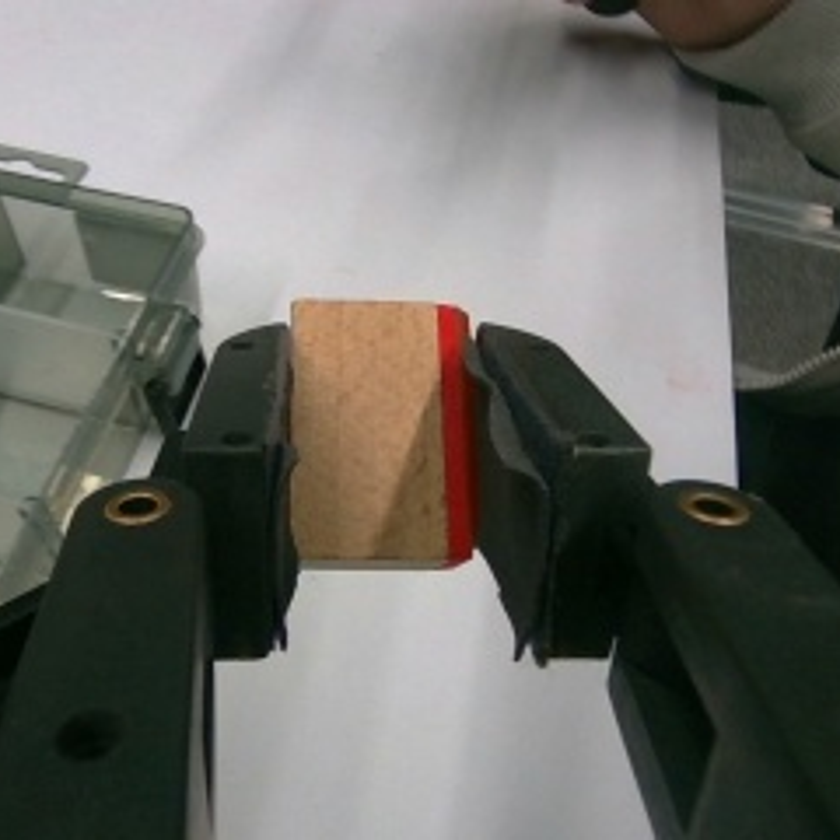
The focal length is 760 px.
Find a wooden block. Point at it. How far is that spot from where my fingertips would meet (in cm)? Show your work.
Where the fingertips would meet: pixel (400, 433), depth: about 11.2 cm
Wooden block: pixel (379, 428), depth: about 9.3 cm
Forward = object depth - fingertip depth = 9.3 - 11.2 = -1.9 cm
Right of the fingertips: about -0.4 cm
Down from the fingertips: about -0.1 cm
Straight-line distance = sqrt(forward^2 + right^2 + down^2) = sqrt((-1.9)^2 + (-0.4)^2 + (-0.1)^2) = 1.9 cm
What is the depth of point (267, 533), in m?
0.08
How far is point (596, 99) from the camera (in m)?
0.32
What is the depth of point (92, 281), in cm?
24.8
